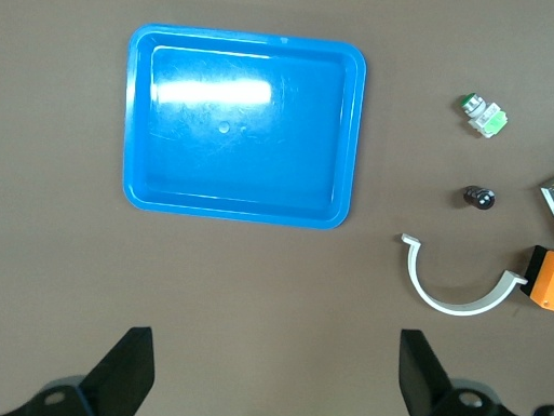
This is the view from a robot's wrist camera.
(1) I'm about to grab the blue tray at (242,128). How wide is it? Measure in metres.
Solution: about 0.330 meters
